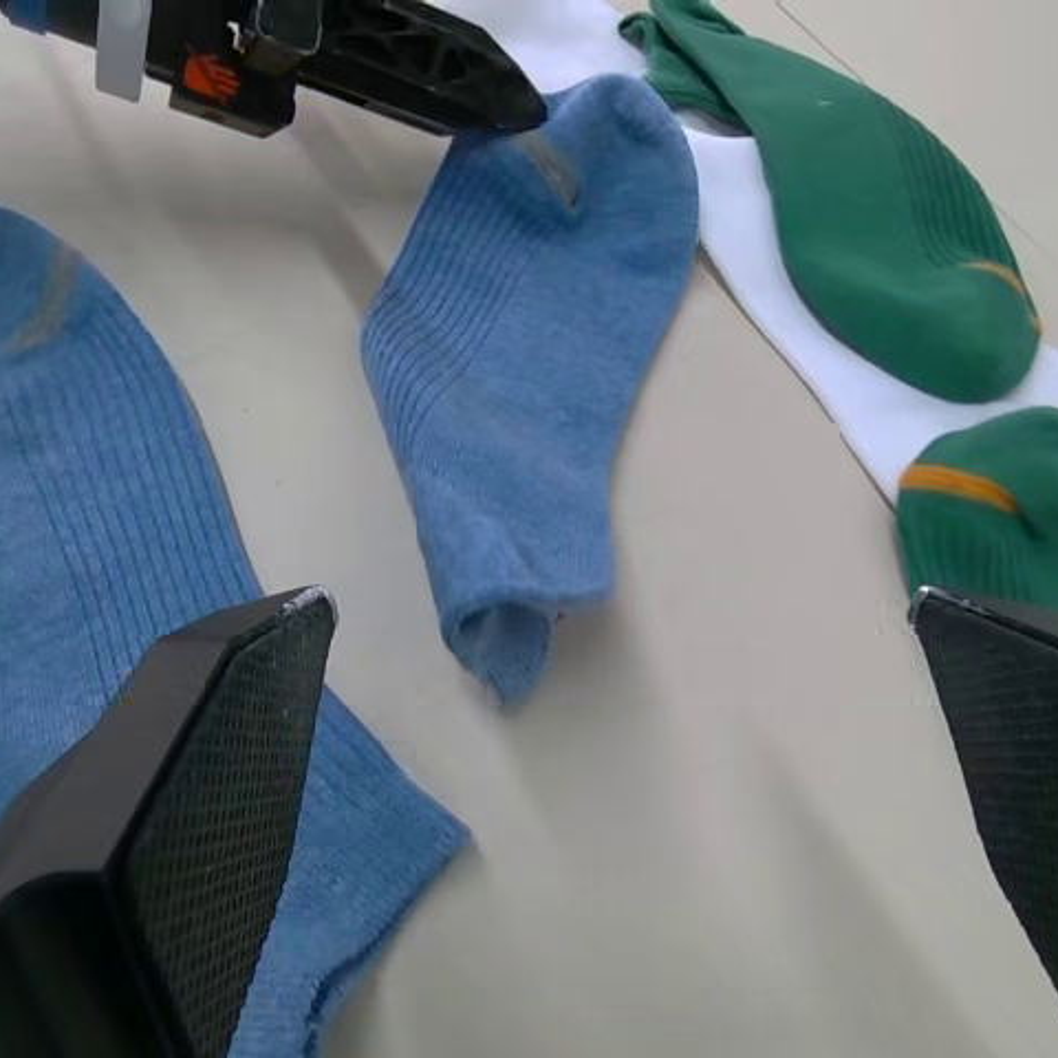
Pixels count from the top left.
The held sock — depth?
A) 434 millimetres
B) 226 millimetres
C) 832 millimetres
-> B
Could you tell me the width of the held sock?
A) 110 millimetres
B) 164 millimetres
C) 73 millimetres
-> C
